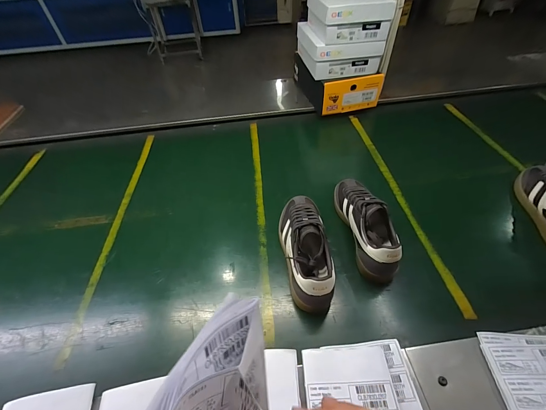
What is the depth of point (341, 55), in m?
0.832
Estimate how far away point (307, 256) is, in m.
0.483
